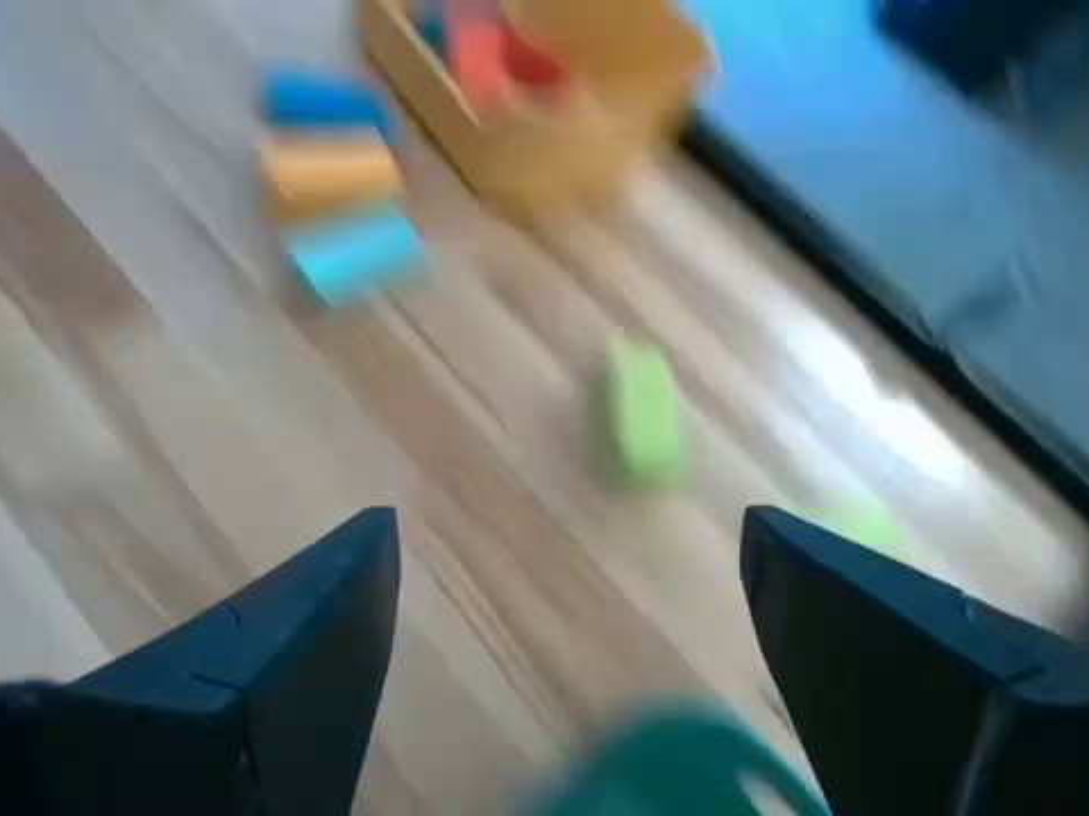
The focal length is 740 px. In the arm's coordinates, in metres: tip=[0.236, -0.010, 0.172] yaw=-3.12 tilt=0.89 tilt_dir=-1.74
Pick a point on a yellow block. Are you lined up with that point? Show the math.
Yellow block: pixel (332, 173)
Where the gripper would land if it went straight down: (418, 706)
Offset right in the picture ≈ -0.060 m
Offset up in the picture ≈ 0.228 m
Picture right, in the arm's axes = (cos(yaw), sin(yaw)) = (cos(-3.12), sin(-3.12)) = (-1.000, -0.022)
Picture up, in the arm's axes = (-sin(yaw), cos(yaw)) = (0.022, -1.000)
Move = offset right × picture right + offset up × picture up = -0.060 × (-1.000, -0.022) + 0.228 × (0.022, -1.000) = (0.065, -0.227) m
Goal = tip + move = (0.236, -0.010) + (0.065, -0.227) = (0.301, -0.237) m
Distance to move = √(0.065² + (-0.227)²) = 0.236 m
Lined up (within 0.02 m)? 0.236 ≥ 0.02, so no
